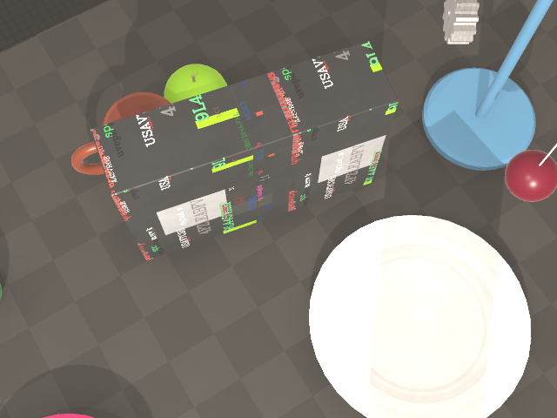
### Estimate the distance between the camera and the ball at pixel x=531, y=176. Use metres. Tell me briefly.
About 0.557 m from the camera.

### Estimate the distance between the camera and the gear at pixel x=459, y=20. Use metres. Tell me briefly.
About 0.492 m from the camera.

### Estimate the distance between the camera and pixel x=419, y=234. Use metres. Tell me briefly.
About 0.665 m from the camera.

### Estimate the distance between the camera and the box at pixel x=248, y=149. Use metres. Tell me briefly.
About 0.532 m from the camera.

